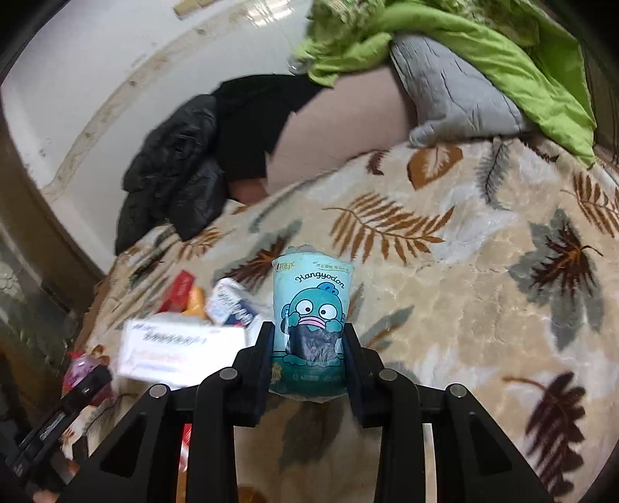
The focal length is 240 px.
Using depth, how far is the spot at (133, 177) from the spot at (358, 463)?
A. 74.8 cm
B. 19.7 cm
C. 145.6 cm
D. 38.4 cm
A.
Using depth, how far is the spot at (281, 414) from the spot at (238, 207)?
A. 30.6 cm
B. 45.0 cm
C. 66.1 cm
B.
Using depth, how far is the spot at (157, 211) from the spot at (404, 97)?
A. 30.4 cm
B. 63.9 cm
B.
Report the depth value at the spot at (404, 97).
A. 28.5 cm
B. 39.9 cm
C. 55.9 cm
B.
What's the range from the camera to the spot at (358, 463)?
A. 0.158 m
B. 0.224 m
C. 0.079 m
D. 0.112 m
D.
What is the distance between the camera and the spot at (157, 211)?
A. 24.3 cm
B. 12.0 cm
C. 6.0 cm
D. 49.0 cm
D.
